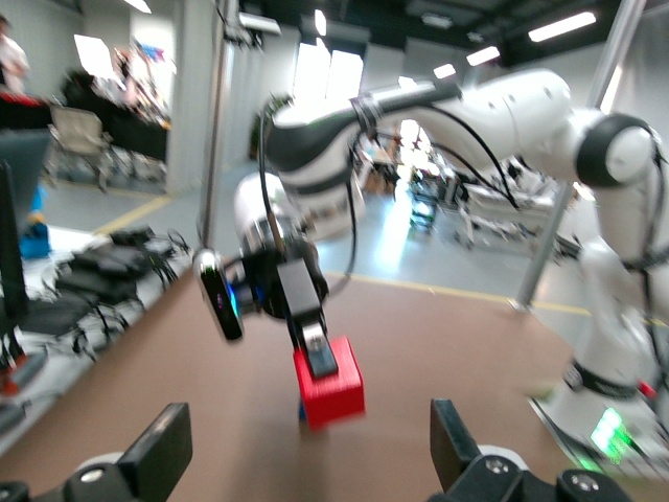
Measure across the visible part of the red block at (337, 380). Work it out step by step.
Actual span ≈ 6.7 cm
Opposite edges: (300, 391), (360, 374)
Span in the image = √((360 − 300)² + (391 − 374)²) = 62 px
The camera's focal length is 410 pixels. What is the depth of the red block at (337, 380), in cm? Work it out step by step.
Distance = focal length × actual span ÷ span in the image = 410 × 6.7 ÷ 62 = 44.3 cm
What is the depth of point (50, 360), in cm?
79.5
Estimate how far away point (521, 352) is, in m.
1.182
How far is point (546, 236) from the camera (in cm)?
148.2
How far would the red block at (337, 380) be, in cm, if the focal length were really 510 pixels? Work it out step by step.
Distance = focal length × actual span ÷ span in the image = 510 × 6.7 ÷ 62 = 55.1 cm
